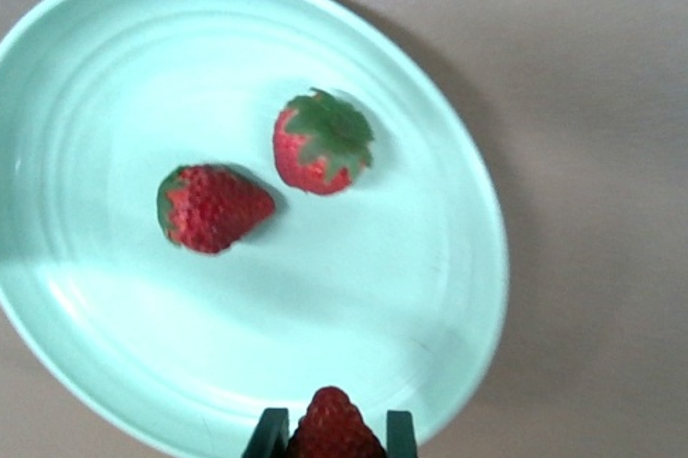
Suppose two grippers wait at opposite side edges of the image. Which one, left or right, has the shorter reach to the mint-green plate at (154, 65)? Format: JSON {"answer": "left"}
Where, left or right, would the small red strawberry at (206, 202) be in a top-bottom flipped copy of the picture? Format: JSON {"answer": "left"}
With pixel x increasing to the right, is the image centre's x minus the mint-green plate at (154, 65)'s x-coordinate positive or negative? Format: JSON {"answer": "positive"}
